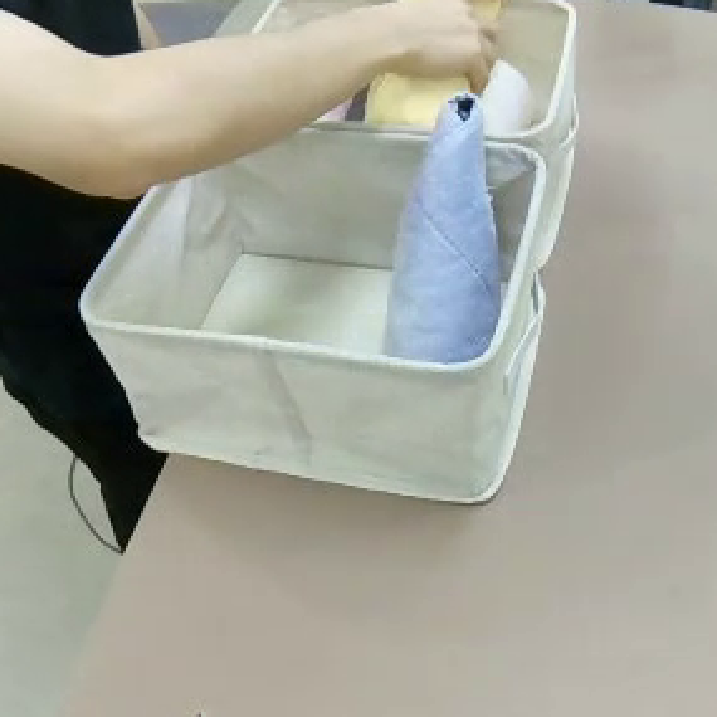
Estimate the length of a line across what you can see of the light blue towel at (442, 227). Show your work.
True size ≈ 6.6 cm
Opposite edges: (400, 223), (498, 234)
Size in pixels = √((498 − 400)² + (234 − 223)²) = 99 px
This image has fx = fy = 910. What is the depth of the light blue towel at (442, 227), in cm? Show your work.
Distance from the camera = focal length × true size ÷ size in pixels = 910 × 6.6 ÷ 99 = 60.7 cm
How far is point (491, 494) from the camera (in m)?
0.62
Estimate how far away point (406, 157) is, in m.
0.66
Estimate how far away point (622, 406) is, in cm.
65.9
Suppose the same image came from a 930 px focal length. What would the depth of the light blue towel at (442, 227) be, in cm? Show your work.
Distance from the camera = focal length × true size ÷ size in pixels = 930 × 6.6 ÷ 99 = 62.0 cm
